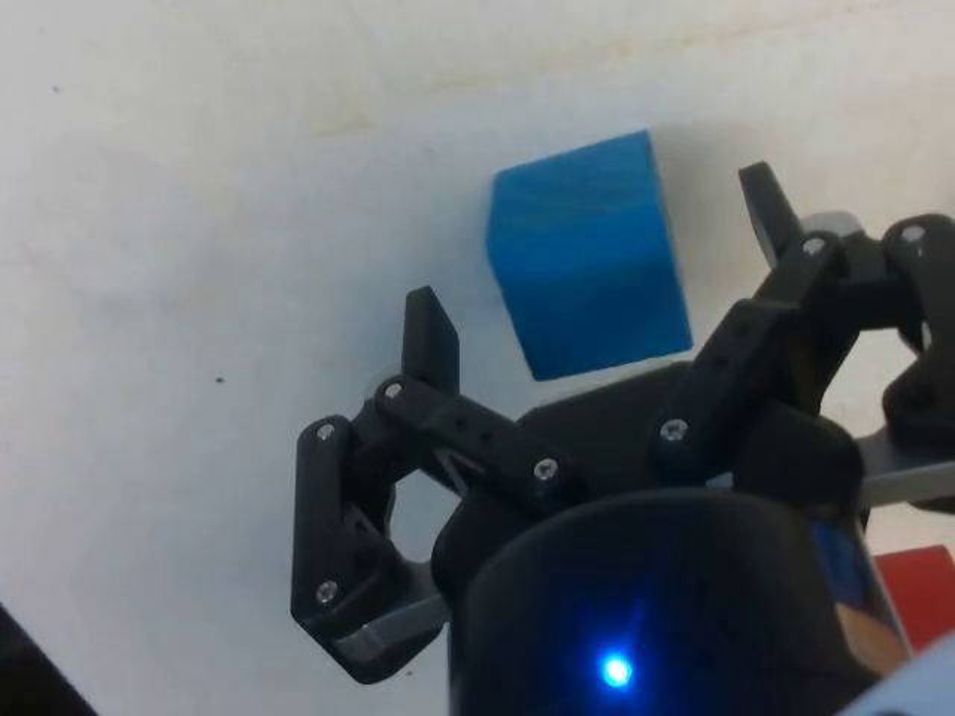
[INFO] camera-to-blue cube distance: 24.3 centimeters
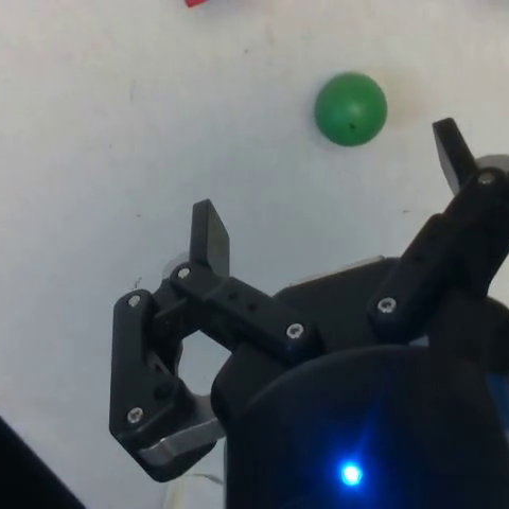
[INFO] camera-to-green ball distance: 38.3 centimeters
